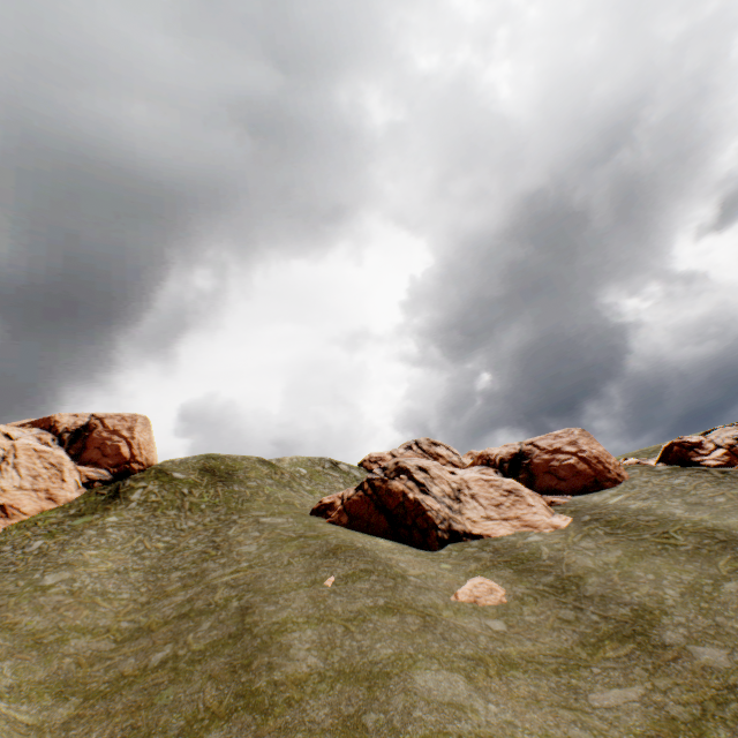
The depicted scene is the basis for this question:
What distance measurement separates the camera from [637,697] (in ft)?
35.6

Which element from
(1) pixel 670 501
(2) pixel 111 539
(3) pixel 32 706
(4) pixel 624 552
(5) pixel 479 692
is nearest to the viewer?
(5) pixel 479 692

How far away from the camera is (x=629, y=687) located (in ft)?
36.8

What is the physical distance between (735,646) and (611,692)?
440 centimetres

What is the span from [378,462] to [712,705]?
143 feet

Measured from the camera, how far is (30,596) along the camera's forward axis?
18.3m

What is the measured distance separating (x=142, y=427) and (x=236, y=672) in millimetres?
40142

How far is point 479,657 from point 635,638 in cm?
555

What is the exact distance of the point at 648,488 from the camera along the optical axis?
2541 centimetres

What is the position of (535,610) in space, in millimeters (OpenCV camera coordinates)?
(6978, 10117, 15453)

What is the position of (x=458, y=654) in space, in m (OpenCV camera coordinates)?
(3.06, 9.78, 12.64)

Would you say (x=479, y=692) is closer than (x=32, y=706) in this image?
Yes

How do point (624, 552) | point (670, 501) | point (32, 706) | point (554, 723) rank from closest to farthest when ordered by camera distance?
point (554, 723)
point (32, 706)
point (624, 552)
point (670, 501)

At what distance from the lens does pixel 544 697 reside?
11016 mm

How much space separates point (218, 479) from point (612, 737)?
3595 cm

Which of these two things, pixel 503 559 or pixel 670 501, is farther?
pixel 670 501

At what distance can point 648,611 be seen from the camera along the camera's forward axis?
13852 mm

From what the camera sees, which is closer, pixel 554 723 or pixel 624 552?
pixel 554 723

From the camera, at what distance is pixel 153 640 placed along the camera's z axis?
15.3 metres

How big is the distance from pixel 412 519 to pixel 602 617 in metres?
12.8

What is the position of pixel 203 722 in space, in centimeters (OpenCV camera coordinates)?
(-480, 1025, 1070)

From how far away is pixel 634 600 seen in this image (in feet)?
47.9

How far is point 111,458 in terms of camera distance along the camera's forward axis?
134 feet
